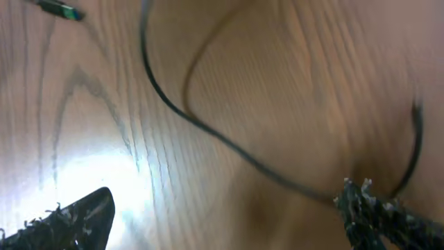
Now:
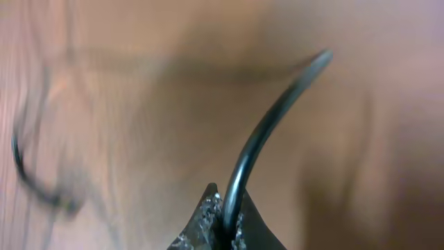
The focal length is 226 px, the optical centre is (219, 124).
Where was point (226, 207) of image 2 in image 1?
on the gripper
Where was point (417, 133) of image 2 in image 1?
[356, 11]
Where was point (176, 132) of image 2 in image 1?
out of view
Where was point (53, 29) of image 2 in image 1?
out of view
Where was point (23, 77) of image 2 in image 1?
out of view
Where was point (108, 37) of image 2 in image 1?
out of view
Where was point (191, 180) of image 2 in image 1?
[170, 17]
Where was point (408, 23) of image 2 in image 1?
out of view
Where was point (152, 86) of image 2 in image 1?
out of view
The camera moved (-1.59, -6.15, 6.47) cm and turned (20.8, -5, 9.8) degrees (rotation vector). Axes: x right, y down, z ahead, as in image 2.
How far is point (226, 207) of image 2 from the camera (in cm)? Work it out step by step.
Match in image 1: it moves with the camera, so can't triangulate
Depth by eye ≈ 7.2 cm
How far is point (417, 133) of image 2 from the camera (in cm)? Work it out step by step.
Match in image 1: (356, 11)
Lens distortion: small
With the camera's turn undone = (356, 11) rotated by (-20.8, 5, -9.8) degrees = (352, 77)
Shift in x = 352 − 417 = -65 px
Pixels from centre = 352 − 219 = 133 px
Depth = (focal length × move right − pixels from centre × move ahead) ÷ shift = (226 × (-1.59) − 133 × 6.47) ÷ (-65) = (-359.34 − 860.51) ÷ (-65) = -1219.85 ÷ (-65) = 18.8 cm
